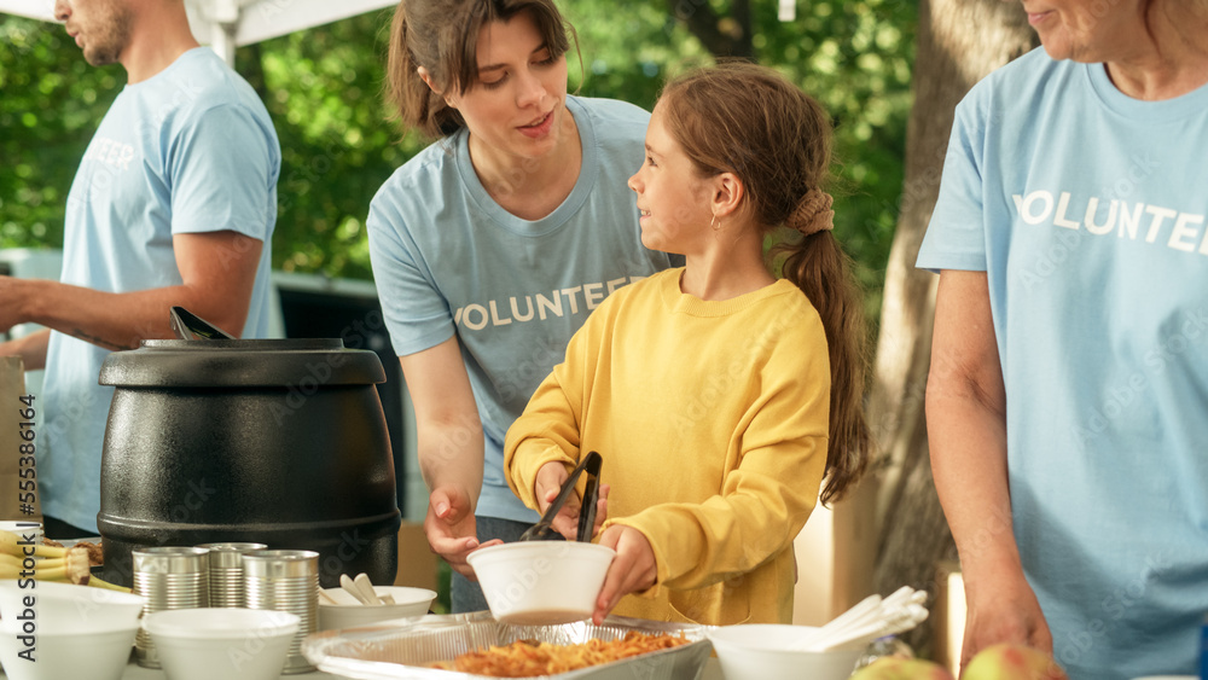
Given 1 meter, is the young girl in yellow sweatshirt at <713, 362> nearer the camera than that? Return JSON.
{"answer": false}
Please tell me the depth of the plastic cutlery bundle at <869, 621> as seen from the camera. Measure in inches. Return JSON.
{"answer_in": 60.1}
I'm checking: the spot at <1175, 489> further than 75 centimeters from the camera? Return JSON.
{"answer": true}
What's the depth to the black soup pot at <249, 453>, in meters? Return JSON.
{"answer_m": 1.850}
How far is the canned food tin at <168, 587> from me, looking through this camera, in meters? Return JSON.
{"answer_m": 1.720}
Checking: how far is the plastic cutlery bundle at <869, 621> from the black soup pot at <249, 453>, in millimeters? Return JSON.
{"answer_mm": 742}
